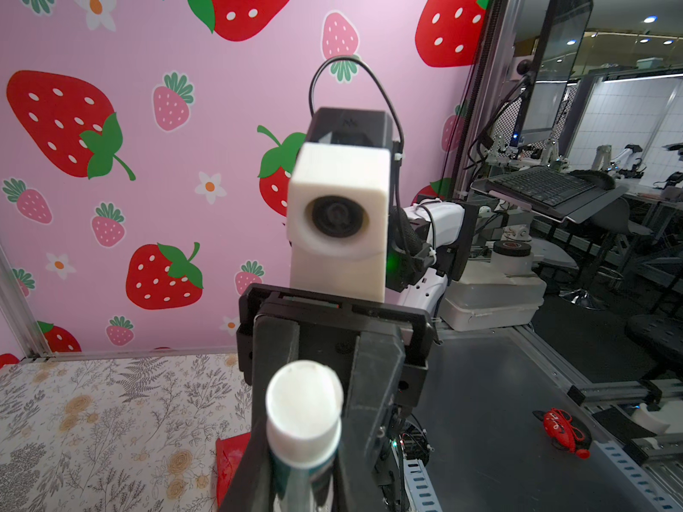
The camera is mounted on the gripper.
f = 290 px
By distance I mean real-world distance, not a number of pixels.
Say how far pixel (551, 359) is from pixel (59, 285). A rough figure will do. 117 cm
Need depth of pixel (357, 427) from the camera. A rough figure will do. 11 cm
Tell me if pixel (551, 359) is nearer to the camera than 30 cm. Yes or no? No
